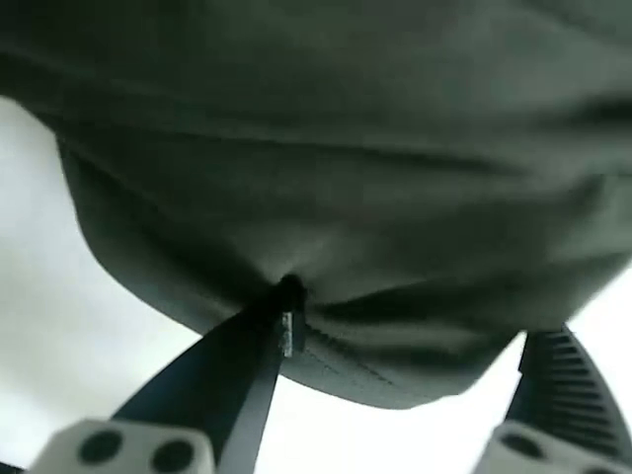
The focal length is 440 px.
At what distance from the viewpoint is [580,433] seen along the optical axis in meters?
0.08

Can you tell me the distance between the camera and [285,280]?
4.69 inches

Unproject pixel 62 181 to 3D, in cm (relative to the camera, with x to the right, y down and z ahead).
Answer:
(-6.1, -1.3, 10.3)

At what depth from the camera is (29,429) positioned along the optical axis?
6.99 inches

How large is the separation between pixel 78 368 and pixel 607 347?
16.1 cm

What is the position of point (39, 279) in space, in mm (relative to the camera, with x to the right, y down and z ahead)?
(-80, 12, 124)

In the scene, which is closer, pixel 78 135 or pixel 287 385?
pixel 78 135

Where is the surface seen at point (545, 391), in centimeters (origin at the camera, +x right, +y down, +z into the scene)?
(4.3, 3.0, 8.8)

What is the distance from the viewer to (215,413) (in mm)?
83

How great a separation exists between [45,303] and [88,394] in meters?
0.05

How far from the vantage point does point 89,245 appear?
11.5 centimetres

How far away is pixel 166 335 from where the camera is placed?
134 millimetres

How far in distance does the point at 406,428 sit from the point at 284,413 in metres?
0.04

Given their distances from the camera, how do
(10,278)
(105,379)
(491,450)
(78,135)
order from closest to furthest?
(491,450) → (78,135) → (10,278) → (105,379)

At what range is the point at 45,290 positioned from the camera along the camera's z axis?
126mm

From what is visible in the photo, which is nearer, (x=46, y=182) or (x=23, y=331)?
(x=46, y=182)

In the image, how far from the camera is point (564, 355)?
0.10 meters

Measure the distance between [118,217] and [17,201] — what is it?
0.080ft

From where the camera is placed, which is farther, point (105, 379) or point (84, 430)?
point (105, 379)

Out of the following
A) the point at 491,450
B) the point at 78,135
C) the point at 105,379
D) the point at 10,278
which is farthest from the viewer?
the point at 105,379

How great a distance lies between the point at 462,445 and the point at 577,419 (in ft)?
0.28

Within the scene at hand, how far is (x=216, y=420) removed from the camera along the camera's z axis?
0.08m

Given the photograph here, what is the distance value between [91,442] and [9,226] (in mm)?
70
